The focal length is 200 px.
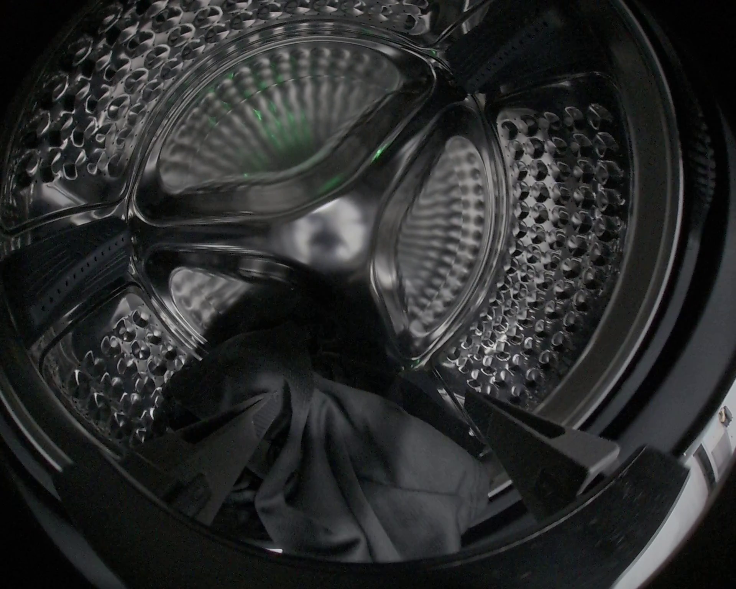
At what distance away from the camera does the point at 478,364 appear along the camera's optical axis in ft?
0.82

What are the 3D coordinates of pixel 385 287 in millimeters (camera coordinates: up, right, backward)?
(8, 20, -217)

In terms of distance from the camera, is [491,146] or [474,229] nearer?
[491,146]

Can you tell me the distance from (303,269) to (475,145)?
27.2 cm

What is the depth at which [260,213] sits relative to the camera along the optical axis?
159mm

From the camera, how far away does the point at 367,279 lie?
201mm

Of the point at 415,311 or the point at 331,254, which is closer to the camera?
the point at 331,254

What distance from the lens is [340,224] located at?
176mm

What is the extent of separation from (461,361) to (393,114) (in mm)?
323

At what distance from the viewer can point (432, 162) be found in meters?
0.19

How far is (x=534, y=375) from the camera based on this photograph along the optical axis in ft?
0.59

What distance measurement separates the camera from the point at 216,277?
19.6 centimetres

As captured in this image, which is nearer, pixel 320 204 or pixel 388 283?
pixel 320 204

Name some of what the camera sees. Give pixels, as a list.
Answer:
- drum [551,192]

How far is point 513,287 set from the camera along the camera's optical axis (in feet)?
0.79

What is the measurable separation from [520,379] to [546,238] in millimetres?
175

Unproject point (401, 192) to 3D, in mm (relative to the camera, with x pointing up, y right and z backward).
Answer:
(100, 34, -182)

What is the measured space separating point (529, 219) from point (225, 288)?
15.20 inches
